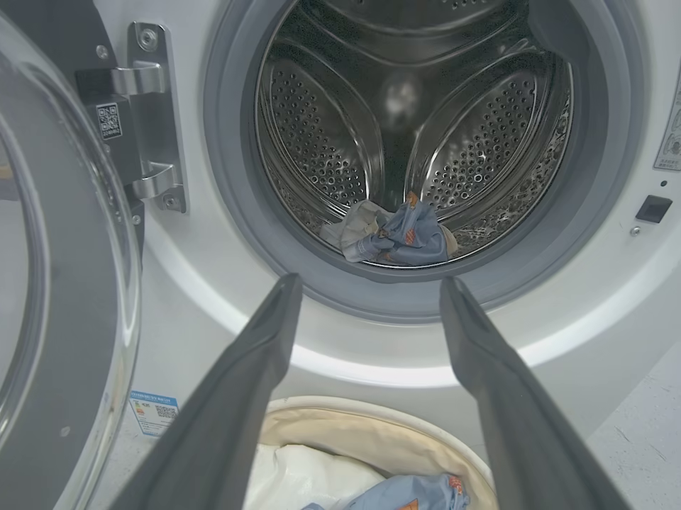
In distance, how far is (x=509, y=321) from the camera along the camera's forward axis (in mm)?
352

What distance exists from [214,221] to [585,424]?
0.49m

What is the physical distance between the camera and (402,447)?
1.308ft

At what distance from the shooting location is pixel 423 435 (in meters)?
0.39

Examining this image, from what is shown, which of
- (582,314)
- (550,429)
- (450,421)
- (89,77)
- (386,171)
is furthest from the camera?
(386,171)

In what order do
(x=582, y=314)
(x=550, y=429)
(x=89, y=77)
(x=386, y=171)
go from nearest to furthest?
(x=550, y=429) < (x=89, y=77) < (x=582, y=314) < (x=386, y=171)

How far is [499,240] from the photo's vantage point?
360 millimetres

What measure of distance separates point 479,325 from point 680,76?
27.6cm

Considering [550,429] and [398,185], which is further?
[398,185]

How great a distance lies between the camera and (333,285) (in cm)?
36.9

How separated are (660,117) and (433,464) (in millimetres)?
399

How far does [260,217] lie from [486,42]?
441 millimetres

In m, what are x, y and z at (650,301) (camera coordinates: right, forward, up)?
(0.286, 0.291, -0.044)

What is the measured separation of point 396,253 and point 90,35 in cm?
33.0

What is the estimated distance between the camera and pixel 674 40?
0.20 meters

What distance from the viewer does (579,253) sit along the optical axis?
29.8 cm

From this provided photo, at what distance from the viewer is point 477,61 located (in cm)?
50.6

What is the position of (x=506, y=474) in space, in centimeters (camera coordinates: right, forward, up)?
(3.0, 6.1, -4.0)

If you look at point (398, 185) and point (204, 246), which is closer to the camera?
point (204, 246)

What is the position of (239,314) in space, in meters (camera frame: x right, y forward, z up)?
(-0.104, 0.378, -0.062)

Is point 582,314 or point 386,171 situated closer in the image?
point 582,314

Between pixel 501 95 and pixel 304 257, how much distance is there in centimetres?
42.2

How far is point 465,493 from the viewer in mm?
365
